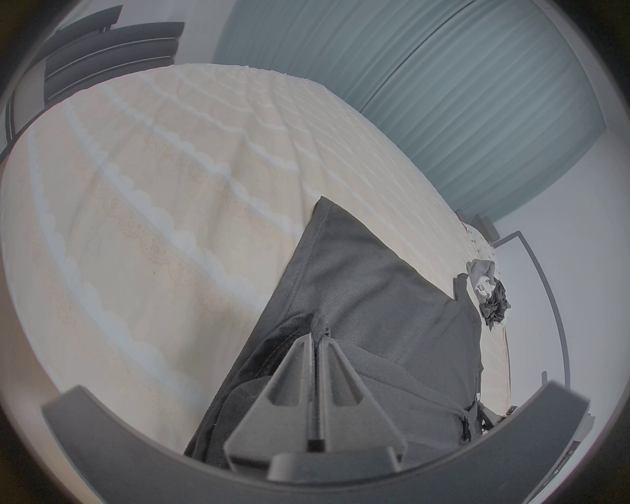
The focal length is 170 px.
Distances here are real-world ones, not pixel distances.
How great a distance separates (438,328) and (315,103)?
0.72 metres

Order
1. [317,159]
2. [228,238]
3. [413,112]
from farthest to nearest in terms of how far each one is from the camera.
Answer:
[413,112] → [317,159] → [228,238]

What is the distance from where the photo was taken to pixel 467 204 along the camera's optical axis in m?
1.32

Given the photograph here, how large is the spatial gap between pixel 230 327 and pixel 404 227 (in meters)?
0.35

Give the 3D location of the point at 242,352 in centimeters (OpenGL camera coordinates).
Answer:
(-4.7, -6.7, -9.9)

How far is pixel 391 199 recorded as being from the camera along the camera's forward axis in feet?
1.20

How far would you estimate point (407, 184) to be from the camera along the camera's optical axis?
0.53 metres

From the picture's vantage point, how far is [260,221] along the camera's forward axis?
0.504ft

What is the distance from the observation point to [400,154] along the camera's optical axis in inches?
33.14

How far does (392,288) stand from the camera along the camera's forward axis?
20.0 centimetres

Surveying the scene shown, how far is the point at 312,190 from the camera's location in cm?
21.5

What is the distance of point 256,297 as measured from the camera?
0.12 meters

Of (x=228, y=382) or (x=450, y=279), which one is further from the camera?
(x=450, y=279)

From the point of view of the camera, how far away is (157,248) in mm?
94

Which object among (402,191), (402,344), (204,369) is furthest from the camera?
(402,191)

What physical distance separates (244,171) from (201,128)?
97mm

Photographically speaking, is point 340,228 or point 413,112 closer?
point 340,228

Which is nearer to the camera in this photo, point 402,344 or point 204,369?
point 204,369

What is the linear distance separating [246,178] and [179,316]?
0.475 feet

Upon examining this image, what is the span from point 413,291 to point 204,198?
0.924 feet

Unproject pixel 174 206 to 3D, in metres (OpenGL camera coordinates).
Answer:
(-0.113, 0.037, -0.113)

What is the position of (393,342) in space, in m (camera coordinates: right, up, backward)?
(0.086, -0.098, -0.161)

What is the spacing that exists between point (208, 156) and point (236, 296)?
0.15 m
